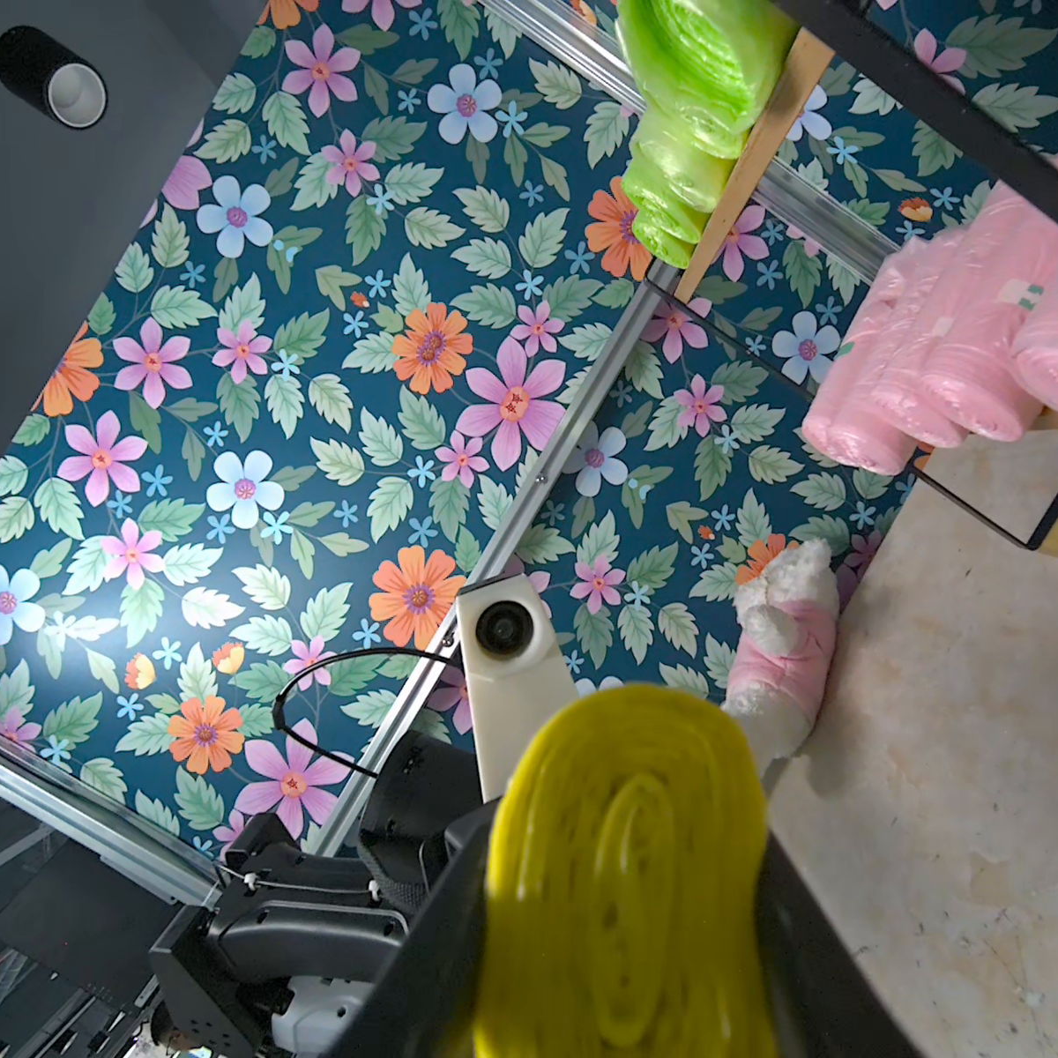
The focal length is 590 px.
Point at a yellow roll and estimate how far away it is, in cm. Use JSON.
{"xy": [626, 843], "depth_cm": 7.5}
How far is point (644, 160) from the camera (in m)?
0.298
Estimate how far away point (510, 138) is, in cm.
70.3
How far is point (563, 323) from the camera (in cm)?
71.3
